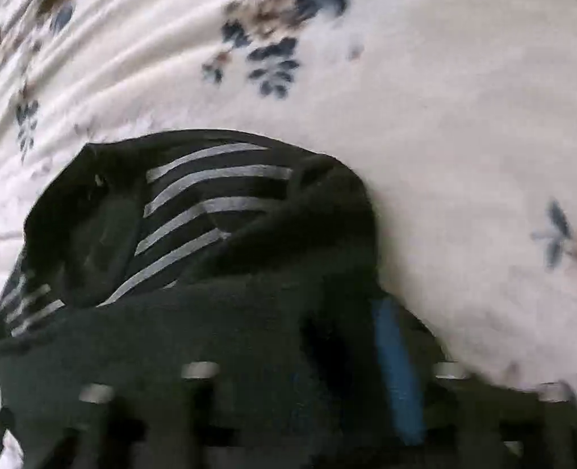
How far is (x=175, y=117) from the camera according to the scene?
0.259 metres

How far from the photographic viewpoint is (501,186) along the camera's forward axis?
7.20 inches

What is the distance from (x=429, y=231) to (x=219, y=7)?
0.827 ft

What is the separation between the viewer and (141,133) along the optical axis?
270 mm

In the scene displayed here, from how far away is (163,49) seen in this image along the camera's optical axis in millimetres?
271

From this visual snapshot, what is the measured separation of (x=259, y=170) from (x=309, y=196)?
0.041 meters

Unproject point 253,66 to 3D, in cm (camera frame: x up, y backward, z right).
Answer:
(12.6, -24.0, -2.9)

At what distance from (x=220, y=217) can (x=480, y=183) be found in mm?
165

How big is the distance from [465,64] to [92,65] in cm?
36.4

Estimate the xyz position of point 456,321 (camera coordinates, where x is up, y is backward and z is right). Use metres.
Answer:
(-0.054, -0.187, 0.099)

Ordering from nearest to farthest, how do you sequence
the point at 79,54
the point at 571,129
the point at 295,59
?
the point at 571,129
the point at 295,59
the point at 79,54

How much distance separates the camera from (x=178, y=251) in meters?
0.232

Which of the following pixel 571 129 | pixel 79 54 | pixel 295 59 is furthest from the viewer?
pixel 79 54

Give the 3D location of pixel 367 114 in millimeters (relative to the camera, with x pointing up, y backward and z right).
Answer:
(78, -211, 50)

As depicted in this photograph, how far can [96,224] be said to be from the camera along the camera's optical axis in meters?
0.265

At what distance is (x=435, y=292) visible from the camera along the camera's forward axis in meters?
0.192

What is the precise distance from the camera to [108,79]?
294mm

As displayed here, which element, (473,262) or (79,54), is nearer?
(473,262)

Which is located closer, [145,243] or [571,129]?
[571,129]

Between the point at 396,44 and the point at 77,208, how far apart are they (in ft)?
0.960

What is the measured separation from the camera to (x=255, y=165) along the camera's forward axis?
215mm

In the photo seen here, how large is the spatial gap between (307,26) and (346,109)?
79mm

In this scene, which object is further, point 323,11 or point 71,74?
point 71,74
